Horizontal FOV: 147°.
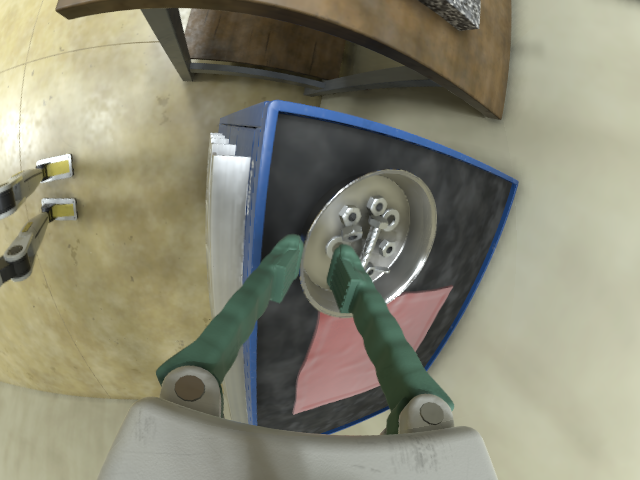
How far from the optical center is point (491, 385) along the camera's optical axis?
391 millimetres

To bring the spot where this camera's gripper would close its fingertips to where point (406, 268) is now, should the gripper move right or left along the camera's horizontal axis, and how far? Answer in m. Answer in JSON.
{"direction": "right", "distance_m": 0.100}

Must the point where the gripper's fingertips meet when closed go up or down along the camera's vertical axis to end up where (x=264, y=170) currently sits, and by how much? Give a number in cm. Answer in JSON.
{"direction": "up", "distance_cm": 6.5}

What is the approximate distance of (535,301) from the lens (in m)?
0.332

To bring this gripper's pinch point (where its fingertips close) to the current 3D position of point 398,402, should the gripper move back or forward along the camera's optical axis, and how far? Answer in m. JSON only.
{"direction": "back", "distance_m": 0.095}

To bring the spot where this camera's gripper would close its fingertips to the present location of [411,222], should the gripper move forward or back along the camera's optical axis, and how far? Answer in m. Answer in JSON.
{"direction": "forward", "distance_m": 0.084}

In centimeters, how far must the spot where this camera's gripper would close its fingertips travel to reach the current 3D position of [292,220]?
5.4

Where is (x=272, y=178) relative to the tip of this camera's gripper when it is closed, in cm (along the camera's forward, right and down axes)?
(1.5, -3.4, -6.3)

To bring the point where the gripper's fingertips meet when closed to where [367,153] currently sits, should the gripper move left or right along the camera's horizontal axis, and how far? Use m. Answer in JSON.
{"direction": "right", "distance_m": 0.046}

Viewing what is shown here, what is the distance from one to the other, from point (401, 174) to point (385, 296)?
0.135 m

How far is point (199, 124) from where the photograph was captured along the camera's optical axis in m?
0.904

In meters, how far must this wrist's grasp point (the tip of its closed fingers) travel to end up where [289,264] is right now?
0.037

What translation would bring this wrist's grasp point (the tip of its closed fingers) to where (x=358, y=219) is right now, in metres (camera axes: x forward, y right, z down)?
(0.041, 0.037, -0.032)

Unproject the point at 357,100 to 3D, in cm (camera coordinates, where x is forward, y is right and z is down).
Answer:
(81.7, 13.8, -51.4)

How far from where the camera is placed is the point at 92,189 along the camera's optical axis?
783mm

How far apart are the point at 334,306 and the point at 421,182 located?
0.143 m

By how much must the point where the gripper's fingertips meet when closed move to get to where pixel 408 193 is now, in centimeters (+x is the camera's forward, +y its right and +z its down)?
(5.9, 9.1, -6.1)

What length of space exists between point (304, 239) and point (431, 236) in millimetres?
140

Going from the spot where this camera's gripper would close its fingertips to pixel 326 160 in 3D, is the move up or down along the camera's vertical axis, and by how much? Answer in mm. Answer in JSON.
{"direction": "up", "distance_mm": 81}

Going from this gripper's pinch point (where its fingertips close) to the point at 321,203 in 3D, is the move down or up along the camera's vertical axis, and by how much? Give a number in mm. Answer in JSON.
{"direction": "up", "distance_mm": 43}
